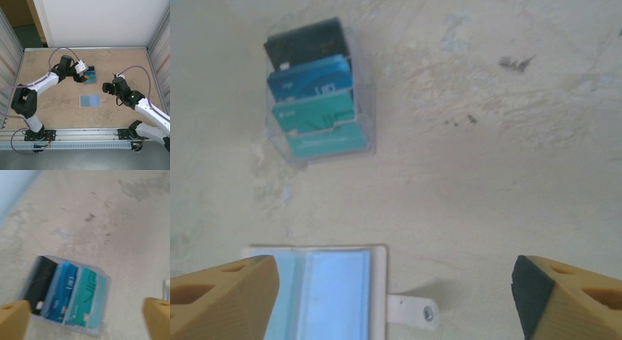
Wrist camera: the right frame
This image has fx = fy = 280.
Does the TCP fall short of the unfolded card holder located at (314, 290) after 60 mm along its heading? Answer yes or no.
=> Yes
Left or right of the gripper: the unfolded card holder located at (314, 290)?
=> Left
